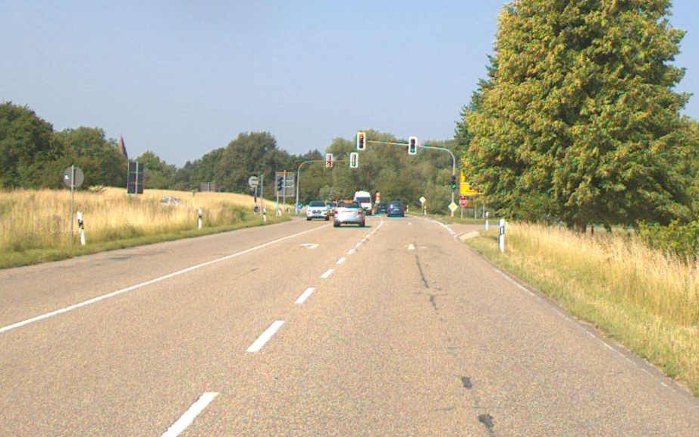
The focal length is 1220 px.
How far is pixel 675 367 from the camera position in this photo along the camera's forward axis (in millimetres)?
11027

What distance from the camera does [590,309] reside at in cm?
1672

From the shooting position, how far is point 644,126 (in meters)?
51.5

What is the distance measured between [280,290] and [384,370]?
9.92m

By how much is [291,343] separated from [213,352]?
1.07 meters

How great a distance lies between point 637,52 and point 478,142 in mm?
7680

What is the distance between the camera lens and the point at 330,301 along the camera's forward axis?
61.0 feet

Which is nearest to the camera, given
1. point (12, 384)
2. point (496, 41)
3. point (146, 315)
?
point (12, 384)

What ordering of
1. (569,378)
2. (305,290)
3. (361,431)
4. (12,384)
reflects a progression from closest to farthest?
(361,431) < (12,384) < (569,378) < (305,290)

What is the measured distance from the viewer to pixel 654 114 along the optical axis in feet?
167

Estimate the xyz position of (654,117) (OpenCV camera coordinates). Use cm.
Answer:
(1282, -402, 5076)

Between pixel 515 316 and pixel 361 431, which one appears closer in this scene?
pixel 361 431

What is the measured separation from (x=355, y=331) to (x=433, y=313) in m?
2.48

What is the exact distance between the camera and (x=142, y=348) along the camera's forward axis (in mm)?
12464

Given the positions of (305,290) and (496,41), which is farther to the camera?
(496,41)

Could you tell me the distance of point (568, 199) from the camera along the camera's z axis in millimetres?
49399

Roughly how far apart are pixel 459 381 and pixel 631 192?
135ft

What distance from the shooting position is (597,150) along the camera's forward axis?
161 ft

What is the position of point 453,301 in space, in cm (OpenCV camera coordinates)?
(161, 121, 1880)

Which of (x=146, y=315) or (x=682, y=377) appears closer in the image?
(x=682, y=377)

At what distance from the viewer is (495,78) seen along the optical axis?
191 ft

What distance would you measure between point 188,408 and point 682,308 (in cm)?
1162

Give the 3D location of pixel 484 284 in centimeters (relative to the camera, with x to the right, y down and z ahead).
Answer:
(251, 117, 2279)
